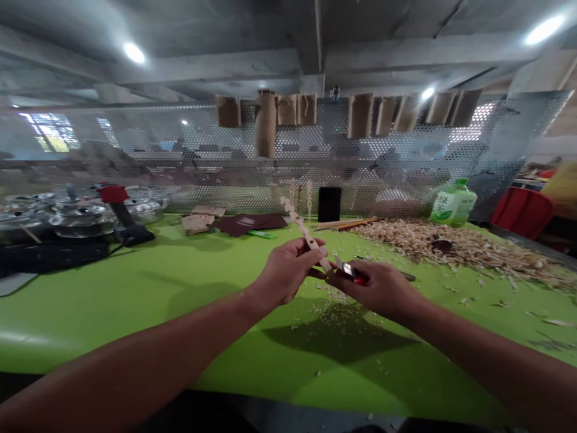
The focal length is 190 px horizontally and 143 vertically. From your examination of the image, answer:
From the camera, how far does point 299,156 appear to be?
5.37 metres

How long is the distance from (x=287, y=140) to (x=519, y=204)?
5.52 metres

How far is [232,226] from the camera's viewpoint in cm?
66.6

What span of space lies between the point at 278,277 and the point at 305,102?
2.050ft

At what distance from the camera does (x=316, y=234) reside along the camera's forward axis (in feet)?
2.02

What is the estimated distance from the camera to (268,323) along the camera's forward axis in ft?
0.95

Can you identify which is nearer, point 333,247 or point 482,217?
point 333,247

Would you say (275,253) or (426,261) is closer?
(275,253)

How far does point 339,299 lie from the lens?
335 mm

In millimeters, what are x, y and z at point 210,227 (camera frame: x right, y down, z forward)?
(-263, 51, 660)

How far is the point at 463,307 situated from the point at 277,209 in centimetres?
65.7

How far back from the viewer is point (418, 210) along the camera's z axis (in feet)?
2.50

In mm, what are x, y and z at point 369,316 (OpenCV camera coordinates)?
(130, 212, 296)

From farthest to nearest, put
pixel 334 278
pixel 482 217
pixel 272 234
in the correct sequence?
1. pixel 482 217
2. pixel 272 234
3. pixel 334 278

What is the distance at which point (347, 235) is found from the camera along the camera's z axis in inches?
23.30

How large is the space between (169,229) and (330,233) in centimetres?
55.7

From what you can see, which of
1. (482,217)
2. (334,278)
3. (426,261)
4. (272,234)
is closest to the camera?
(334,278)

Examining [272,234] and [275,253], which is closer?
[275,253]

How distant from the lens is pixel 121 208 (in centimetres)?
54.1

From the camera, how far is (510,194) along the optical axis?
47.69 inches

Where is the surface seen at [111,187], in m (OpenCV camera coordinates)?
(-0.453, -0.098, 0.509)

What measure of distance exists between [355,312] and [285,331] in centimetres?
12.0

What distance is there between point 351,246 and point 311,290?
0.22 m
